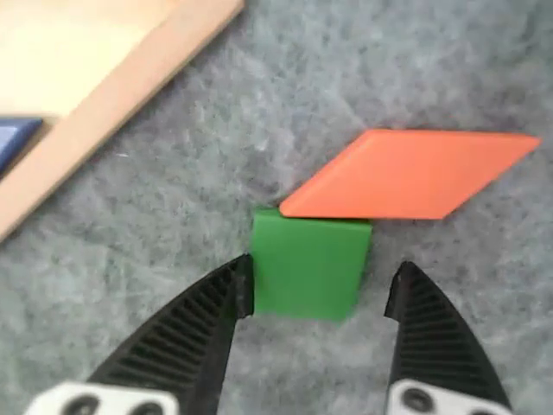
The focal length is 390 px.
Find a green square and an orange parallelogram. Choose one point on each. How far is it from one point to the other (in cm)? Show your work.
Green square: at (308, 259), depth ~ 11.7 cm
Orange parallelogram: at (411, 173), depth ~ 11.2 cm
Gap across the image ~ 3.9 cm
Depth gap = 11.7 - 11.2 = 0.5 cm
Distance = sqrt(gap across the image**2 + depth gap**2) = sqrt(3.9**2 + 0.5**2) = 3.9 cm
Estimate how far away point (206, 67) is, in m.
0.107
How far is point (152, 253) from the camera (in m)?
0.125
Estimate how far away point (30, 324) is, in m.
0.131
